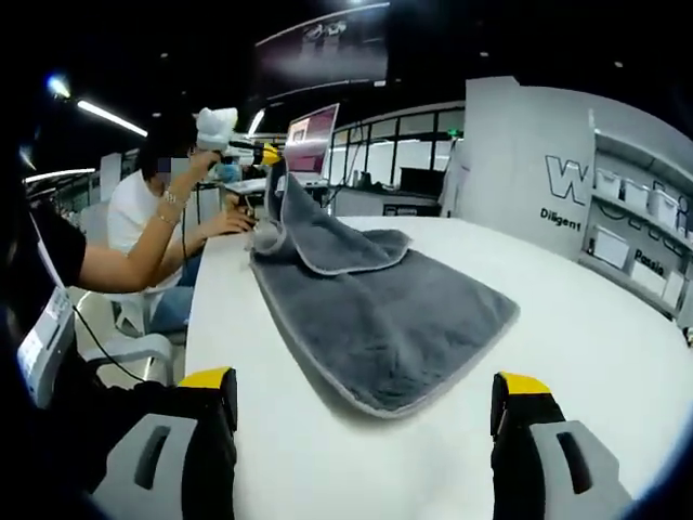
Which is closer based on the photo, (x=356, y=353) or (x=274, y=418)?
(x=274, y=418)

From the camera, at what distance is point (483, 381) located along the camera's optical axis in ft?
0.546

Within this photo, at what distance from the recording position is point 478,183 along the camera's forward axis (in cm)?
239.3

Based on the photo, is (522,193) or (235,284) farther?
(522,193)

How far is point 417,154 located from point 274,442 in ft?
14.772

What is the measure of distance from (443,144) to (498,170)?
1493 millimetres

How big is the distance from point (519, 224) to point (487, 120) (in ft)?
4.449

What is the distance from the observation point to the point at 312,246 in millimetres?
373

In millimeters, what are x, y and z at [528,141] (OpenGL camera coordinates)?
(1983, 1476, -1763)

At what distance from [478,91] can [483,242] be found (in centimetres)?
280.0

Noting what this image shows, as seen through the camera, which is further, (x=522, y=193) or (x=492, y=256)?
(x=522, y=193)

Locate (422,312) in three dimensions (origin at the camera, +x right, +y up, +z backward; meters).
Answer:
(0.079, -0.052, -0.263)

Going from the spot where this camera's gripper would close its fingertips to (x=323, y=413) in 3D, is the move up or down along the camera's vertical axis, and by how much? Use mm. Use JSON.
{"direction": "down", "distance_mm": 47}

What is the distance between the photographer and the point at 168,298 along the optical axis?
586 millimetres

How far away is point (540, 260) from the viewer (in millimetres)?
586

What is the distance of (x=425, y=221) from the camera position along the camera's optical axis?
0.923 meters

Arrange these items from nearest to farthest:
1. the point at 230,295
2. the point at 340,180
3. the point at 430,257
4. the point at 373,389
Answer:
1. the point at 373,389
2. the point at 230,295
3. the point at 430,257
4. the point at 340,180

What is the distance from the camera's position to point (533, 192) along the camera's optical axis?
1.910 metres

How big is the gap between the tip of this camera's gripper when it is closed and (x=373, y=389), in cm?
4.4

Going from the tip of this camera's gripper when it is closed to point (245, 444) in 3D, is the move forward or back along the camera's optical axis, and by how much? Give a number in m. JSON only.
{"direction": "back", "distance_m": 0.026}

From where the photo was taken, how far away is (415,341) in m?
0.211

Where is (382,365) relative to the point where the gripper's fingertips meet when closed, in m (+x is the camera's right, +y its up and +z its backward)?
(0.010, -0.025, -0.049)

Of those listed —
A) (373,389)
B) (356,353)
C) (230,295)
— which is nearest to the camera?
(373,389)

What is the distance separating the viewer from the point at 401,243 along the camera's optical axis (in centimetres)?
43.2

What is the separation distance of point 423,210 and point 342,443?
2736 mm

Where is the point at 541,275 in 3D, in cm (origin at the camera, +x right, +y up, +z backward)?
(47.7, -1.7, -44.8)

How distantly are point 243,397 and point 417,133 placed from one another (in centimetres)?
461.9
